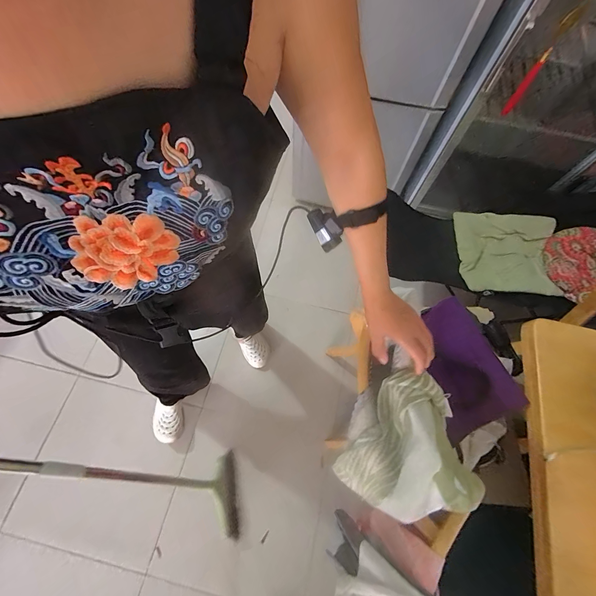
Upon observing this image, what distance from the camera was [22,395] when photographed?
4.188 feet

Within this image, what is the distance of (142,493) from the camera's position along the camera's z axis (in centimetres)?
118.5

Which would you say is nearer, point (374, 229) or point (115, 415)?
point (374, 229)

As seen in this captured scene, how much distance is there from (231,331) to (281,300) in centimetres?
28.8

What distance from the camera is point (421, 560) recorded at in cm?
48.0

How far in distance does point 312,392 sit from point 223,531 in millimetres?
607

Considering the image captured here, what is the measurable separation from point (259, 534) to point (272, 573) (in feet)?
0.44

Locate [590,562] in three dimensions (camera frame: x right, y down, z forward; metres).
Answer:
(0.576, 0.521, 0.551)

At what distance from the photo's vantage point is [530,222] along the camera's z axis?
1.19m

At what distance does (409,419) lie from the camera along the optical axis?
19.38 inches

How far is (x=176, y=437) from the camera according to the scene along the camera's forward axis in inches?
44.37

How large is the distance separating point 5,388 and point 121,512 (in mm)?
775

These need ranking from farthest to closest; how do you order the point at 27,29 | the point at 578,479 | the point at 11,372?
1. the point at 11,372
2. the point at 578,479
3. the point at 27,29

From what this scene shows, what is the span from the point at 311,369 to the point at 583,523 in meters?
0.95

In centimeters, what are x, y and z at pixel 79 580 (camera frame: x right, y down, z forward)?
(-86.2, 111.6, 110.5)

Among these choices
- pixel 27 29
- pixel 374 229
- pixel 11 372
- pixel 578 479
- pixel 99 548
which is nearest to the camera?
pixel 27 29

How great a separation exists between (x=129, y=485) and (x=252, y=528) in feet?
1.82

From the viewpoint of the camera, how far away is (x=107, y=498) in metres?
1.13

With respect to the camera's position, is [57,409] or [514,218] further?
[57,409]

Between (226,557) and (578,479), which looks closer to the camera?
(578,479)

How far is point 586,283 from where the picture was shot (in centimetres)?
107.7

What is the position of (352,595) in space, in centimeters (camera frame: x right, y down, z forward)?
(10.5, 57.8, 54.3)

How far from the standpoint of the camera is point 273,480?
46.42 inches
